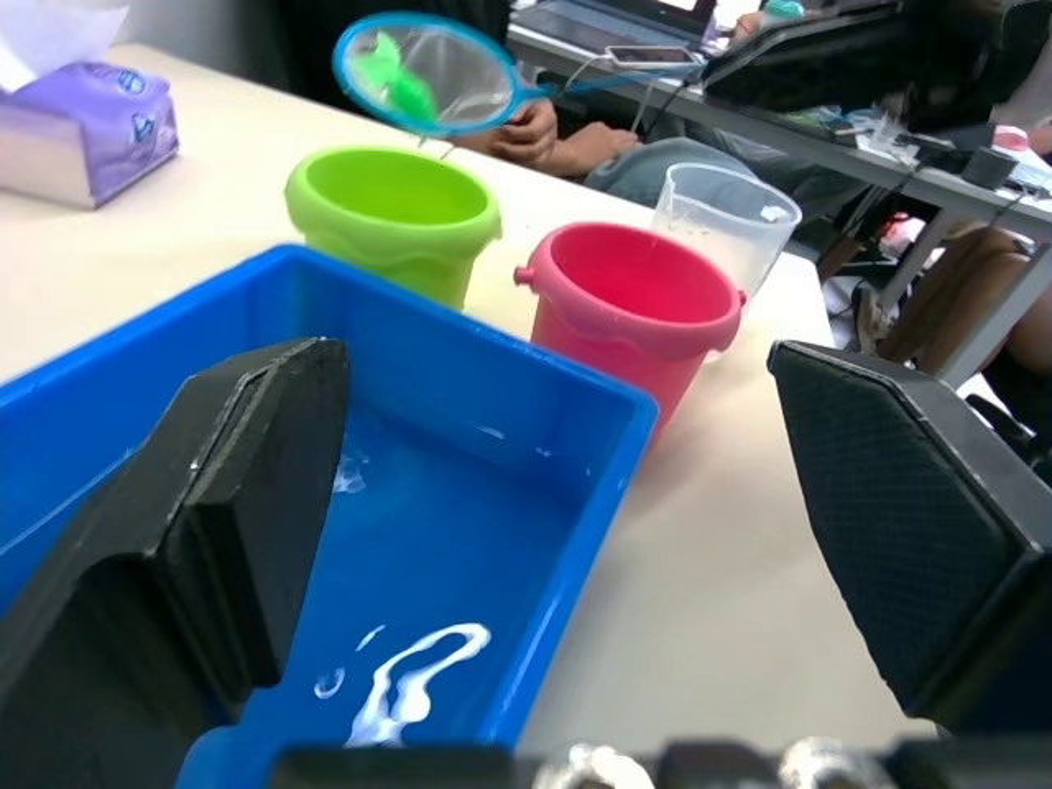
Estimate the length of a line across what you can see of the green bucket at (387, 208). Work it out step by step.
True size ≈ 10.8 cm
Endpoints: (295, 169), (483, 249)
Size in pixels = √((483 - 295)² + (249 - 169)²) = 204 px
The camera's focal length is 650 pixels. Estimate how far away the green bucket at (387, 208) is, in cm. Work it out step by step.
Depth = focal length × true size / size in pixels = 650 × 10.8 / 204 = 34.4 cm
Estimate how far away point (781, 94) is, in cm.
28.1
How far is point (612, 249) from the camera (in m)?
0.378
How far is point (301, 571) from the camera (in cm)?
7.6
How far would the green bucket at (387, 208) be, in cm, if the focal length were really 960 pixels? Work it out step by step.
Depth = focal length × true size / size in pixels = 960 × 10.8 / 204 = 50.8 cm
